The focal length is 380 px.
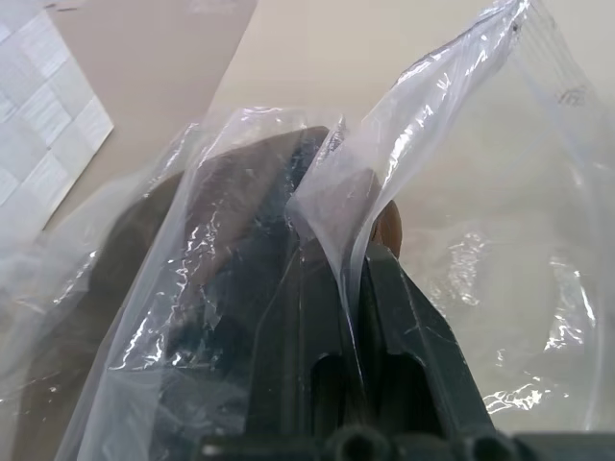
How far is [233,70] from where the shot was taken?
0.345 metres

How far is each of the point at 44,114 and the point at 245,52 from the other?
192 mm

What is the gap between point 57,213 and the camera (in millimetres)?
254

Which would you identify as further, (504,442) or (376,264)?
(376,264)

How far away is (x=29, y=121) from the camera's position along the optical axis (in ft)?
0.752

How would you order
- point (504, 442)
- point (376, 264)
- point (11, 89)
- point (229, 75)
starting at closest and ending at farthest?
point (504, 442)
point (376, 264)
point (11, 89)
point (229, 75)

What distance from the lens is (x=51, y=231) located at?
24.0cm

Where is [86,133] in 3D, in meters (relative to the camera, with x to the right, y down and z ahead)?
(-0.163, -0.072, 0.275)

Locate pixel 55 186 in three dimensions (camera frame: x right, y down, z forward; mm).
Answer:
(-171, -31, 253)

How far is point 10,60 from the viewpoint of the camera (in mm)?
214

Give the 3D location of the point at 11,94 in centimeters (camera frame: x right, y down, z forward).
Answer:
(-17.2, -8.0, 21.6)

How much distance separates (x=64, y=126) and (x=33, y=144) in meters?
0.029

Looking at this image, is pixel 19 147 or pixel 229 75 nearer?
pixel 19 147

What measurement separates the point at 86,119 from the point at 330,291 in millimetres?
282

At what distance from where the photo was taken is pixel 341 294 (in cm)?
6.8

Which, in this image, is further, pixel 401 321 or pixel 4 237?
pixel 4 237

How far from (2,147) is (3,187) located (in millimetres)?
23

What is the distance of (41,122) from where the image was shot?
0.237 metres

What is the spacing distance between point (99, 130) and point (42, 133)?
5.3 cm

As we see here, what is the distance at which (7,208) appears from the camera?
0.220m

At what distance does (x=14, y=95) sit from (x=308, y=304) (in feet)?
0.817

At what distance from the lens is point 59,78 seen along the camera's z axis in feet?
0.812

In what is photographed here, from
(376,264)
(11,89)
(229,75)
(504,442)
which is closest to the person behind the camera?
(504,442)
